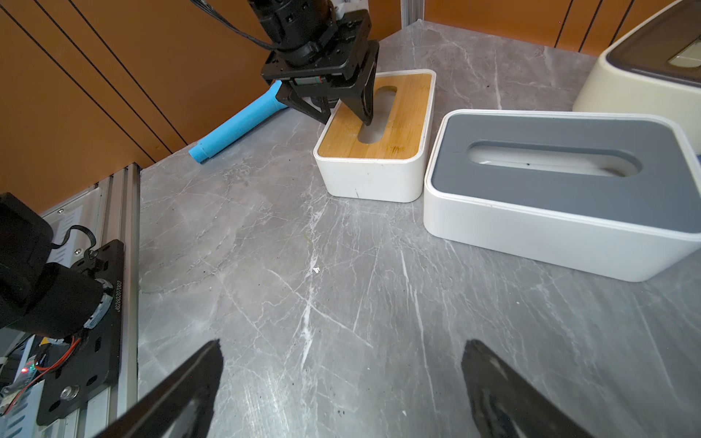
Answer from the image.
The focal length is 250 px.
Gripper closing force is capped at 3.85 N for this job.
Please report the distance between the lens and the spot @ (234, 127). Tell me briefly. In camera coordinates, the spot @ (234, 127) has a depth of 441mm.
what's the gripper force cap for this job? 3.85 N
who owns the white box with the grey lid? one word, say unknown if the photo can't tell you Unknown
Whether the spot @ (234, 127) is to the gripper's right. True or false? false
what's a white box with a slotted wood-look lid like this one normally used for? It's normally used to hold and dispense tissues.
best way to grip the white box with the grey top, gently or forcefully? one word Gently
